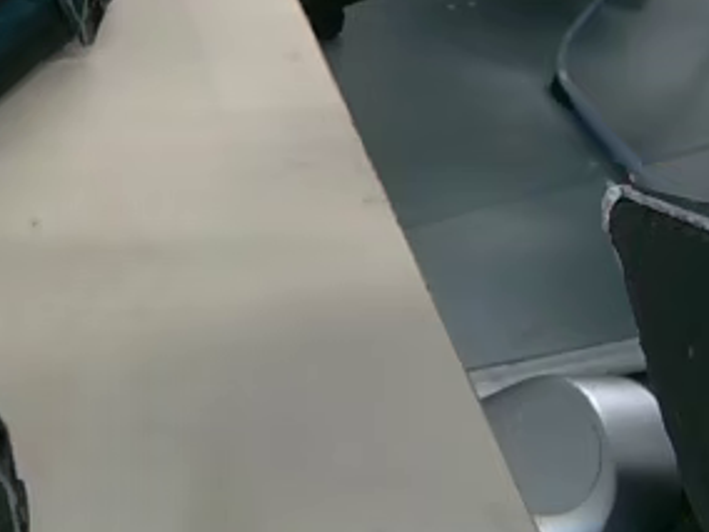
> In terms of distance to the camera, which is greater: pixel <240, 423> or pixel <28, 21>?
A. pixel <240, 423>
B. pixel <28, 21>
B. pixel <28, 21>
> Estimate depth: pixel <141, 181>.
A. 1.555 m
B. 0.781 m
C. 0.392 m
C. 0.392 m
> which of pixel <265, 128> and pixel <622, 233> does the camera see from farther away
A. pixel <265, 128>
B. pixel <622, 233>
A. pixel <265, 128>
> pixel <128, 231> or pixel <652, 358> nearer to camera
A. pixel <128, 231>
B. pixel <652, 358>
B. pixel <652, 358>
